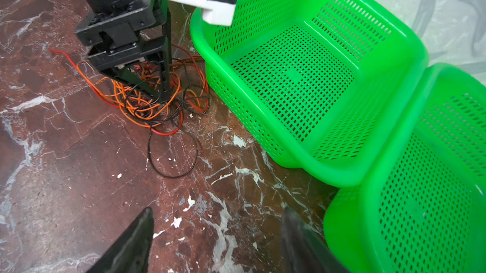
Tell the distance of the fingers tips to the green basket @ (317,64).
0.380 m

